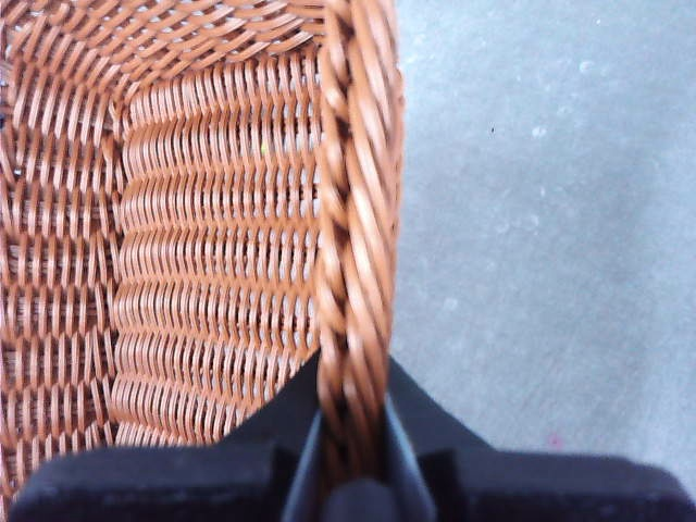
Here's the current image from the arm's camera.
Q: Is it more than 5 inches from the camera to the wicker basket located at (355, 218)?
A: no
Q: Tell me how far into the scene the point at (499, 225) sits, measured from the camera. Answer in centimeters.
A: approx. 42.3 centimeters
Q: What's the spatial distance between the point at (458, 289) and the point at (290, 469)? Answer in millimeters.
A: approx. 352 millimeters
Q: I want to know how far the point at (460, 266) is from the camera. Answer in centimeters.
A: approx. 41.6 centimeters
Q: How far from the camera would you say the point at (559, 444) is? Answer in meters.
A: approx. 0.352 meters
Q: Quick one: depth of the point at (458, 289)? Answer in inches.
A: approx. 16.1 inches
